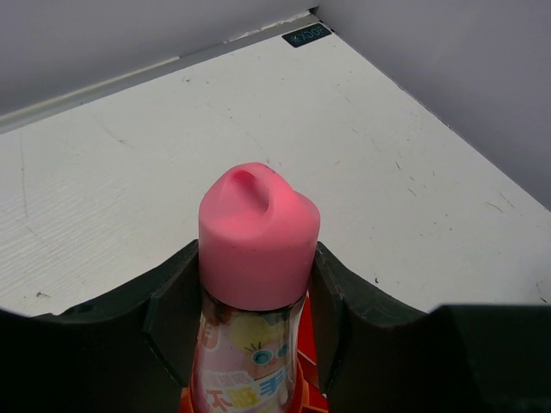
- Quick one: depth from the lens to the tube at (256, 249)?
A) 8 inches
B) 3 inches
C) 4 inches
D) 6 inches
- C
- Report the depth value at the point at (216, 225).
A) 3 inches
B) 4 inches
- B
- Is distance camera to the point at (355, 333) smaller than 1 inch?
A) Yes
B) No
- B
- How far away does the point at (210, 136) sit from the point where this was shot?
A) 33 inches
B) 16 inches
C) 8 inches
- B
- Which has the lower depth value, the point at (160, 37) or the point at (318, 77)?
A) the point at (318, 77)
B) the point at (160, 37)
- B
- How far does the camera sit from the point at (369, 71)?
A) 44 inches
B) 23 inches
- B
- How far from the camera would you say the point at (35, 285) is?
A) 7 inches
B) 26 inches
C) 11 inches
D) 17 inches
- C
